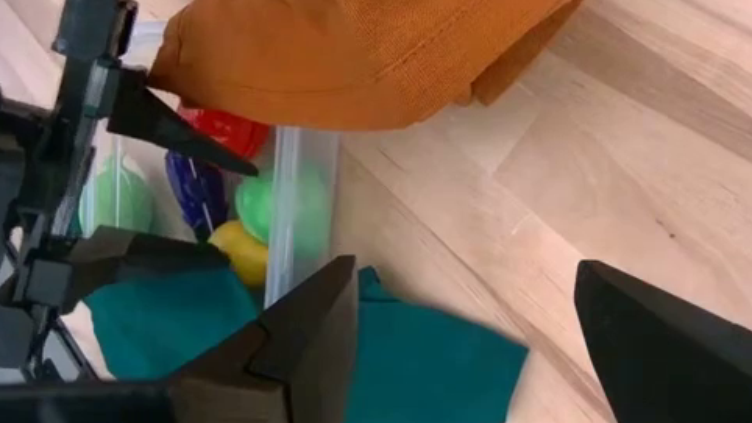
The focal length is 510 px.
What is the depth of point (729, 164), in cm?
22.0
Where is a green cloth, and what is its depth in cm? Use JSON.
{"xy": [437, 364], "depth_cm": 28.5}
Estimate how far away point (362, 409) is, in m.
0.305
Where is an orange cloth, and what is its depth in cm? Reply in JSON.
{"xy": [381, 13], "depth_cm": 10.6}
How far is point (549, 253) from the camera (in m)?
0.259
